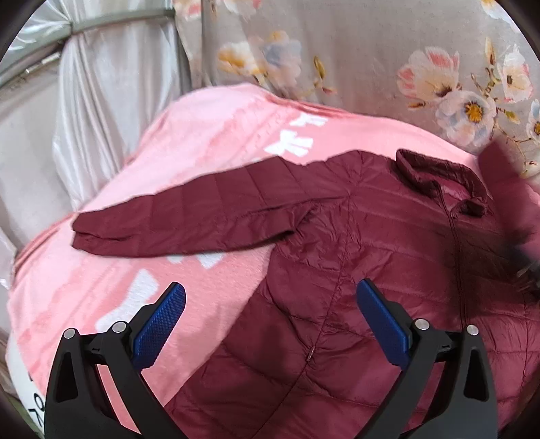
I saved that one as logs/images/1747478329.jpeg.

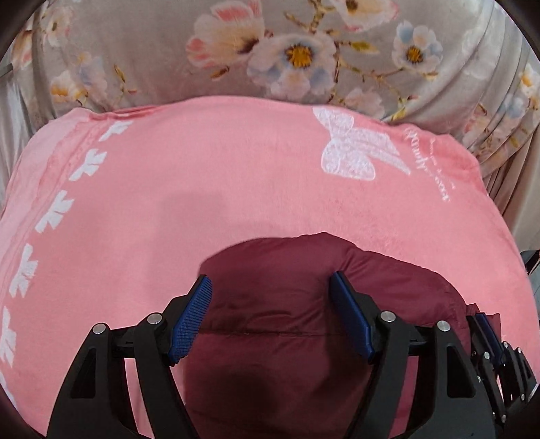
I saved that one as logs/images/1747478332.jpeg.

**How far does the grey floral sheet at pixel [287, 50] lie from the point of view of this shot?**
Approx. 365 millimeters.

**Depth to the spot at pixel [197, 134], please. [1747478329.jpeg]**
Approx. 478 millimeters.

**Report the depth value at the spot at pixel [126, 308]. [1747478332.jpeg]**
Approx. 182 millimeters.

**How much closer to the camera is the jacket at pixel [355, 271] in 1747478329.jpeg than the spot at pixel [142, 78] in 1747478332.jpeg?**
171 millimeters.

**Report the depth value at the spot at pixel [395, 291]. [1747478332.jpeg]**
Approx. 106 millimeters.

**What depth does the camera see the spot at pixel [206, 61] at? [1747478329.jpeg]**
Approx. 520 millimeters.

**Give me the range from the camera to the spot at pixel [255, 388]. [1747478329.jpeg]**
Approx. 135 millimeters.

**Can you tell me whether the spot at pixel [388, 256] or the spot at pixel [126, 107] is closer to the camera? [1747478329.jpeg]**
The spot at pixel [388, 256].

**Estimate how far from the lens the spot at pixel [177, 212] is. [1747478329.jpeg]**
Approx. 303 millimeters.

